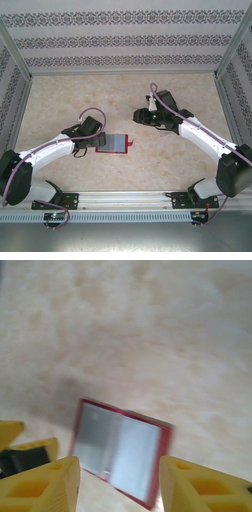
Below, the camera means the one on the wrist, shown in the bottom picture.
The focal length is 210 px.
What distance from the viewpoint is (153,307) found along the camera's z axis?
28.0 centimetres

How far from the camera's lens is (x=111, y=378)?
1.010 feet

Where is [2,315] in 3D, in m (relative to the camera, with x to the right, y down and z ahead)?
(-0.335, -0.191, 0.543)

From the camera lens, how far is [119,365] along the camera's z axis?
302 mm

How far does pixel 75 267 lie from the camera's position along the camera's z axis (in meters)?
0.387

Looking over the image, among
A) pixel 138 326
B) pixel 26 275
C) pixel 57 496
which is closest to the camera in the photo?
pixel 57 496

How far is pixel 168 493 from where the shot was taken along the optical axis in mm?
78

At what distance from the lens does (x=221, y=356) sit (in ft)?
0.742

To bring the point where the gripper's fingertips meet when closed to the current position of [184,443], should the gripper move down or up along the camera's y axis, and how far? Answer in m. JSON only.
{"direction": "down", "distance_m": 0.029}

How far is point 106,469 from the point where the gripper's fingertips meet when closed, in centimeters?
21.6

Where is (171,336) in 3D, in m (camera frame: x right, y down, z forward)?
(0.057, -0.062, 0.262)

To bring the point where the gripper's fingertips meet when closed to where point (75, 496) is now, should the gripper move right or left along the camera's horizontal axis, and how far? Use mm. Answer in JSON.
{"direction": "left", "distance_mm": 19}

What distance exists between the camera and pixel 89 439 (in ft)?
1.038

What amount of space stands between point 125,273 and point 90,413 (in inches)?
8.74

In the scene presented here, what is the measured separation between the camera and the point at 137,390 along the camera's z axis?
0.921 ft

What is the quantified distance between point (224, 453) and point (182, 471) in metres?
0.165

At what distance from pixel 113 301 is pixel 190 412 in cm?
20.6

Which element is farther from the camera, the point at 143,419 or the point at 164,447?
the point at 143,419

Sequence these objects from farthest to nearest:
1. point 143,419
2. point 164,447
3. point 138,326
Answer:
point 138,326 > point 143,419 > point 164,447

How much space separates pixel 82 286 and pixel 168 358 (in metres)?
0.222

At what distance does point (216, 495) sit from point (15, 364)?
0.513 m

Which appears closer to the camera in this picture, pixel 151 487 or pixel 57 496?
pixel 57 496

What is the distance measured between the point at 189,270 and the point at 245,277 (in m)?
0.067

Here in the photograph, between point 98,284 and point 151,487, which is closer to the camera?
point 151,487

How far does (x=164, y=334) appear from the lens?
0.876ft

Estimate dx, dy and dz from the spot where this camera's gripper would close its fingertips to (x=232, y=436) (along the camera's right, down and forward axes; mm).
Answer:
(111, 15, 119)

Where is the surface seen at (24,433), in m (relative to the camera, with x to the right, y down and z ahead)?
(-0.211, 0.100, 0.421)
